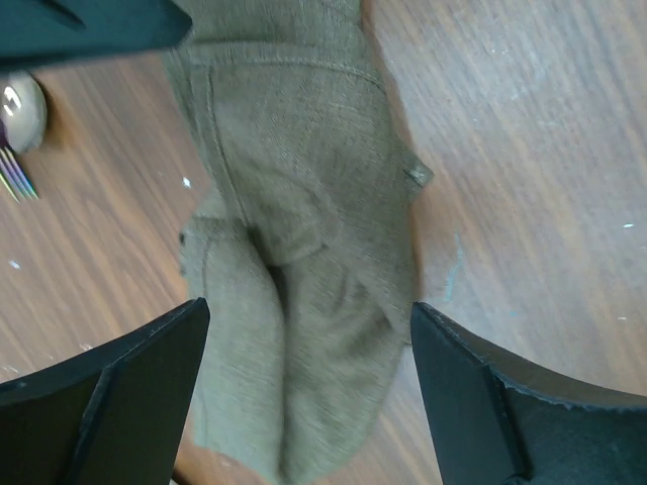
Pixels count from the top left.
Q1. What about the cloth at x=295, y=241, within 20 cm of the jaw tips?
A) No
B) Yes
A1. B) Yes

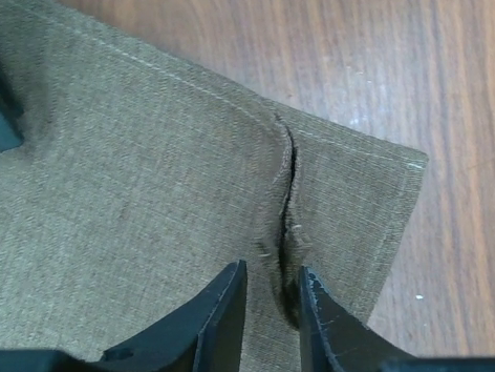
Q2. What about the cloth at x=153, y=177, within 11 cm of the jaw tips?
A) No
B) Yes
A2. B) Yes

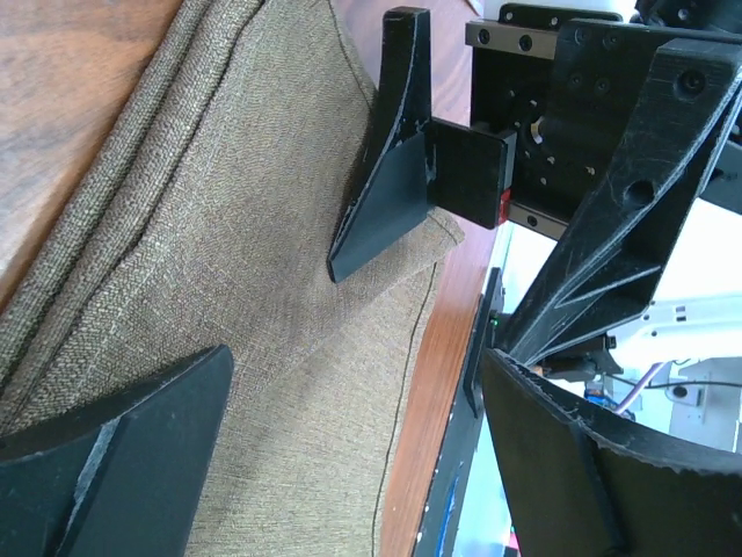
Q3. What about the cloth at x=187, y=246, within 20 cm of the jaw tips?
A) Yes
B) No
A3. A) Yes

